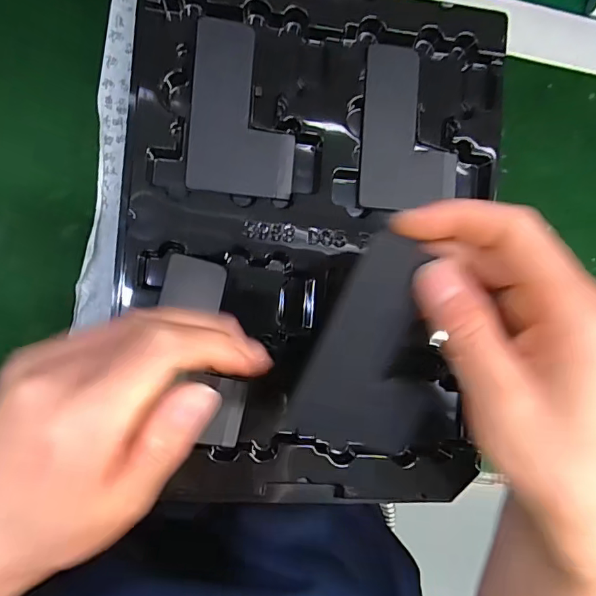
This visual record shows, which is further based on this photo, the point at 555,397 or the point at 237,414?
the point at 237,414

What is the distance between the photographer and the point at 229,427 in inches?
10.30

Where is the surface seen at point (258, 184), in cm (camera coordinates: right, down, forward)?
(-2.2, -6.4, 26.8)

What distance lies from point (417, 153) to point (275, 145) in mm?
84

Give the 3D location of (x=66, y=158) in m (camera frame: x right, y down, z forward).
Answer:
(-0.143, -0.087, 0.295)

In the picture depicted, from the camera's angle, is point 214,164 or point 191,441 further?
point 214,164

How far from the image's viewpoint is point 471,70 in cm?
28.8

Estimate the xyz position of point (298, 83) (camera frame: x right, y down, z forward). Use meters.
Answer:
(0.000, -0.123, 0.274)

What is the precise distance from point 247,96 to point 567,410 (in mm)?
221

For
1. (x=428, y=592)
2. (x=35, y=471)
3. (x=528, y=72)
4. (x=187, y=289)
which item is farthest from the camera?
(x=428, y=592)

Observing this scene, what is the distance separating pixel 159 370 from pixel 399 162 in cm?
18.8

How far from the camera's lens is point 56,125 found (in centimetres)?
29.6

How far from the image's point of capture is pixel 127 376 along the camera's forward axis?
6.53 inches

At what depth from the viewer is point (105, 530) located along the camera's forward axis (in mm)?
191

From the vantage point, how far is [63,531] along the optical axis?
0.180 m

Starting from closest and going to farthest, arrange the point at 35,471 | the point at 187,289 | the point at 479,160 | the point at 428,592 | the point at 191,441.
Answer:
1. the point at 35,471
2. the point at 191,441
3. the point at 187,289
4. the point at 479,160
5. the point at 428,592

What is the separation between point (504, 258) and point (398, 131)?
136mm

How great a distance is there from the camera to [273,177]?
0.269 m

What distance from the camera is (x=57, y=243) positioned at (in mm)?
290

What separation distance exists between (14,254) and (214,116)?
0.147 metres

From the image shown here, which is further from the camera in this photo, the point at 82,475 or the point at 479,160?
the point at 479,160

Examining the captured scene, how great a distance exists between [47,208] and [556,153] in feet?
1.143

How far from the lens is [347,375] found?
0.679 feet
